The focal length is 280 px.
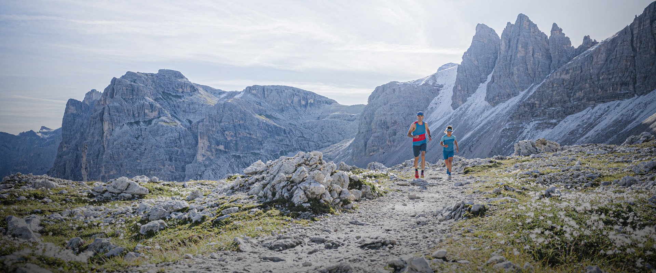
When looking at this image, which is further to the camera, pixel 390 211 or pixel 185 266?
pixel 390 211

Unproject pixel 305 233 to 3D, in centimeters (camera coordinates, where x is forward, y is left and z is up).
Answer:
(1090, 85, -373)

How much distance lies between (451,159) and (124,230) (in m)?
24.1

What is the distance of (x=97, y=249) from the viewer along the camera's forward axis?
934 centimetres

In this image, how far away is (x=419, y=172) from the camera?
31.9m

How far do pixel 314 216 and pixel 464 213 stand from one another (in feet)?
20.6

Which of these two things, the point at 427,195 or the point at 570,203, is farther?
the point at 427,195

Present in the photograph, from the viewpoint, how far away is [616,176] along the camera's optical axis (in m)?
13.9

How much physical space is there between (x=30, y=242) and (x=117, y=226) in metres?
3.90

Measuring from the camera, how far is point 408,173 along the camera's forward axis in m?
31.9

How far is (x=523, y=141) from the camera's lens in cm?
5481

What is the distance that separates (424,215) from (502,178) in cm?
1171

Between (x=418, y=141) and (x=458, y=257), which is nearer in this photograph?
(x=458, y=257)

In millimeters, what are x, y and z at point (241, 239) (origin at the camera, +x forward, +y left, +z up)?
(9734, 2981, -3532)

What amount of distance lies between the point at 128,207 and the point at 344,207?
11.6m

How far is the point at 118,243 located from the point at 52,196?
38.6ft

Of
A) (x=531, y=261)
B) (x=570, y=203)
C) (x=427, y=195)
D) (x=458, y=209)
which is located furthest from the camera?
(x=427, y=195)

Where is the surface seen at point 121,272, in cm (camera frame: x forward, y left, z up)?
(743, 539, -357)

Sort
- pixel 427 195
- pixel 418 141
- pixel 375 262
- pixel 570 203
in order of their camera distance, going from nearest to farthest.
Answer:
pixel 375 262
pixel 570 203
pixel 427 195
pixel 418 141

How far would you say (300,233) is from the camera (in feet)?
35.6

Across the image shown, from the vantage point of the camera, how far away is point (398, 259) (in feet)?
23.4

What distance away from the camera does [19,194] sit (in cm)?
1625

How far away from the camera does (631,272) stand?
17.4 ft
